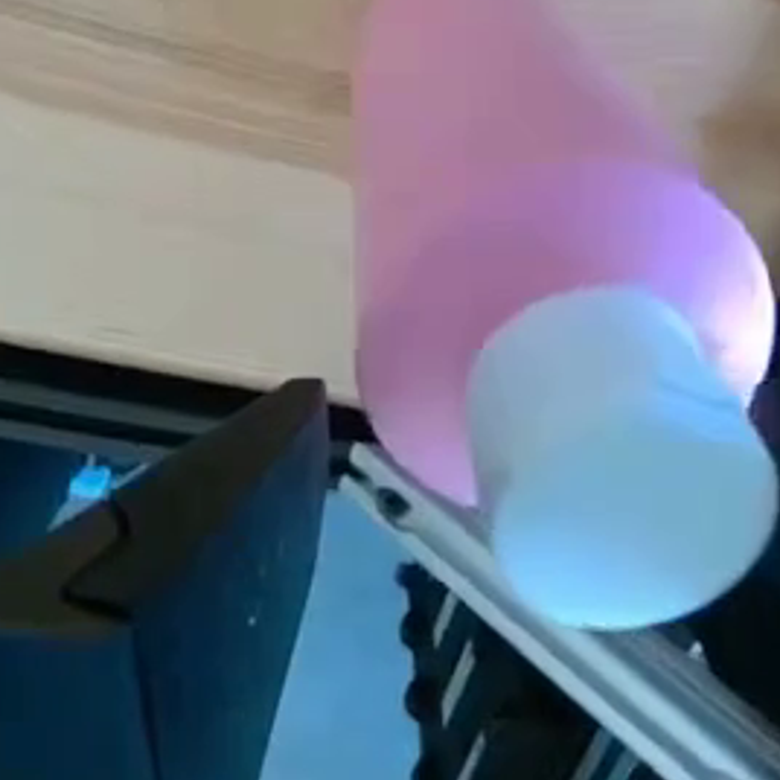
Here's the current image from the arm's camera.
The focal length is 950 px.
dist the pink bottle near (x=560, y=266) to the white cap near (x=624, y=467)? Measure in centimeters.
~2.6 centimeters.
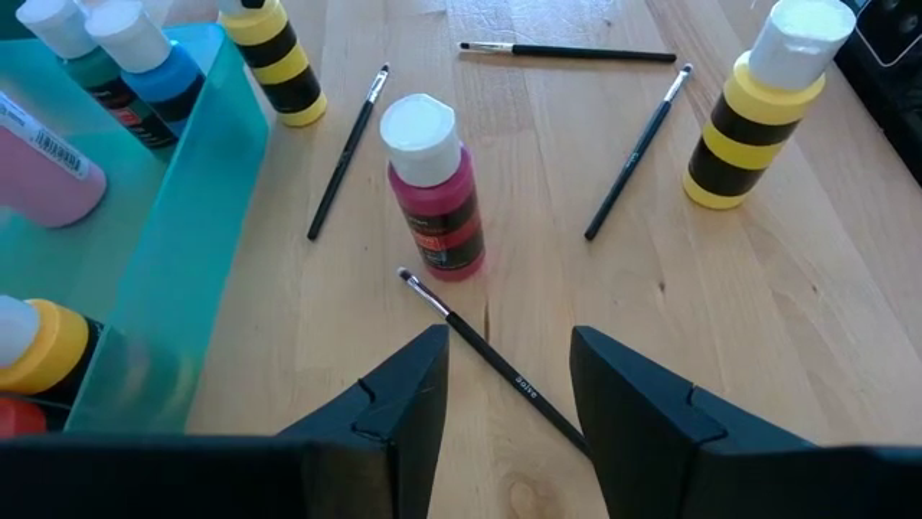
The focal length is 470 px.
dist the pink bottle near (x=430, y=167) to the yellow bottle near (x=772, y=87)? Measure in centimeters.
~13.7 centimeters.
